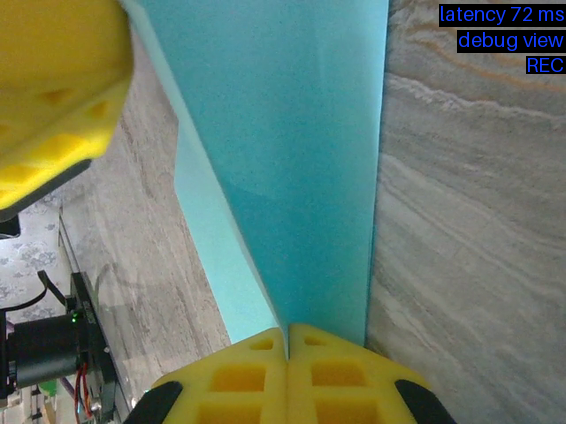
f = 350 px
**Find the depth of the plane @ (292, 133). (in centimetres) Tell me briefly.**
9.1 cm.

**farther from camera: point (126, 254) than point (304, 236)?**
Yes.

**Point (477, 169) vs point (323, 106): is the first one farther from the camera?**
No.

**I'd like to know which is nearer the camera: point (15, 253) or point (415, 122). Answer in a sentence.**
Point (415, 122) sits closer.

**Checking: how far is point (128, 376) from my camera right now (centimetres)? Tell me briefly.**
26.2 cm, roughly.

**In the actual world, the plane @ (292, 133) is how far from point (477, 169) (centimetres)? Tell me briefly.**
4.6 cm

